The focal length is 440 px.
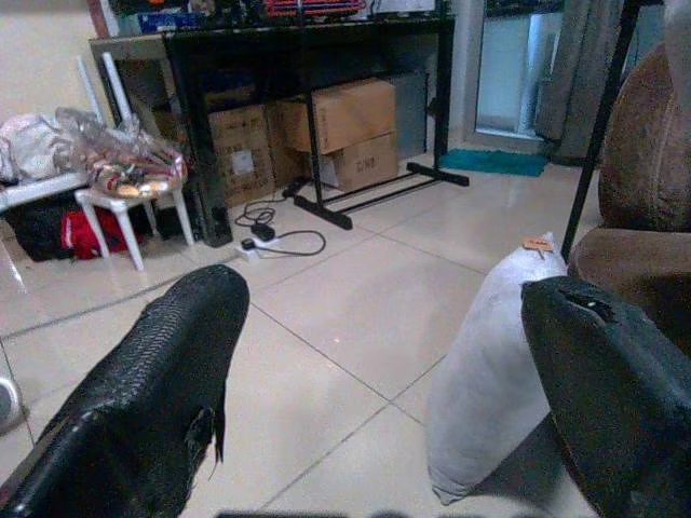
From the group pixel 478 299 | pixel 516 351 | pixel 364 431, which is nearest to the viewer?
pixel 516 351

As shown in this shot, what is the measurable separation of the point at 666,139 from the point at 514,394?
0.423 m

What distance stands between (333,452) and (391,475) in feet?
0.375

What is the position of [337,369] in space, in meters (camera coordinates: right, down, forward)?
(-0.037, 0.245, 0.982)

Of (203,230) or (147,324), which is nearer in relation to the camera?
(147,324)

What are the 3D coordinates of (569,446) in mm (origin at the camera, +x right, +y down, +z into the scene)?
(40, 35, 82)

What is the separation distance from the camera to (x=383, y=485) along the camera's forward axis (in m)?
0.746

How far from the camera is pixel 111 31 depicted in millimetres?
1586

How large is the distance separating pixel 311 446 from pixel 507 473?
349 mm

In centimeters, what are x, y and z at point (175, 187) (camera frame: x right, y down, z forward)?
(-55.6, -22.6, 135.9)

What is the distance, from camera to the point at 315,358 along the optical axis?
101.2cm

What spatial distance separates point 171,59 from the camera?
1.247 metres

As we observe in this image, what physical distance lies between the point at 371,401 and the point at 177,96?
1043mm

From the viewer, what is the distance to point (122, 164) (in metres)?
1.278

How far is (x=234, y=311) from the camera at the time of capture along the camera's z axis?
8.5 cm

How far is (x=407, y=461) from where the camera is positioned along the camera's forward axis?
2.565 ft

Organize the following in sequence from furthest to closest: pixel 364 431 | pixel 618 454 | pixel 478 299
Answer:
pixel 364 431
pixel 478 299
pixel 618 454

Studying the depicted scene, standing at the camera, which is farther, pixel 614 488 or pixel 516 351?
pixel 516 351

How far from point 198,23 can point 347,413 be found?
1.452 m

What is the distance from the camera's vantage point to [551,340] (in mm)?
85

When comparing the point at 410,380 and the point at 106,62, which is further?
the point at 106,62

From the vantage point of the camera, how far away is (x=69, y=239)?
56.30 inches
